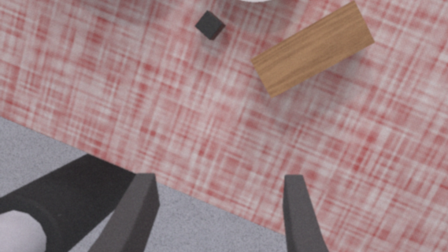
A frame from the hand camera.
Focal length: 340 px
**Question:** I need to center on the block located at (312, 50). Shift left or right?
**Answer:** Right.

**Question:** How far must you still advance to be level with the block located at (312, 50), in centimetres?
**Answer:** 17 centimetres.

